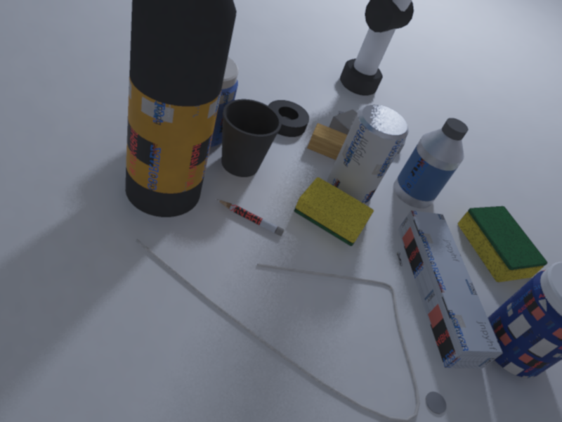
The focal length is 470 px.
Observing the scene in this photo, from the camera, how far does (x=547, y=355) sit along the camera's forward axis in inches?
18.76

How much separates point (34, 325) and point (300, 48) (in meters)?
0.68

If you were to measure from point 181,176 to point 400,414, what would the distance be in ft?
1.06

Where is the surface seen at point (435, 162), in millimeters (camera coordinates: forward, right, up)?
(611, 201, 63)

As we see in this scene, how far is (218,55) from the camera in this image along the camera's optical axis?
411 mm

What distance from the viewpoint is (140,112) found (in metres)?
0.44

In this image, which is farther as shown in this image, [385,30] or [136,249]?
[385,30]

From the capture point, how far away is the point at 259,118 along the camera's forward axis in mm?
614

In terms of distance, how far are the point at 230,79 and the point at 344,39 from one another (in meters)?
0.49

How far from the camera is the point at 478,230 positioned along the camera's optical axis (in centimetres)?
63.1

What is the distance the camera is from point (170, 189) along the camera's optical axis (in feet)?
1.66

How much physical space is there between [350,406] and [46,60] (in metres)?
0.61

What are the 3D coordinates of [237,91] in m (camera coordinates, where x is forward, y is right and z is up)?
(0.747, -0.068, 0.189)

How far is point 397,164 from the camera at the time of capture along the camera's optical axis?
72.9 cm

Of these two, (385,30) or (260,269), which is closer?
(260,269)

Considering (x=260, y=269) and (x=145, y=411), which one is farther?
(x=260, y=269)

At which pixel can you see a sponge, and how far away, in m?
[501,243], 0.610 m

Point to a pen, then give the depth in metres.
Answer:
[253, 217], 0.563 metres

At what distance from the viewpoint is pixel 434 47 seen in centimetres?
107.2

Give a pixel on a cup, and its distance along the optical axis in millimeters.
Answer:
(243, 145), 568 millimeters
